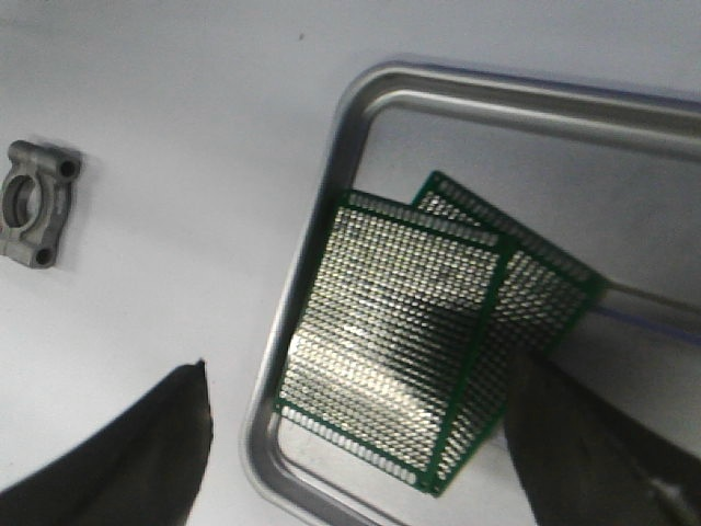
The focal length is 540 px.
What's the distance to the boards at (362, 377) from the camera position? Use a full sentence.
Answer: The camera depth at the boards at (362, 377) is 17.7 cm.
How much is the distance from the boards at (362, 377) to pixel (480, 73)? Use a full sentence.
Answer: The estimated distance from pixel (480, 73) to the boards at (362, 377) is 10.1 cm.
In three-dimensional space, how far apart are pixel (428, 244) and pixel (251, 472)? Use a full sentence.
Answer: The straight-line distance between pixel (428, 244) and pixel (251, 472) is 9.9 cm.
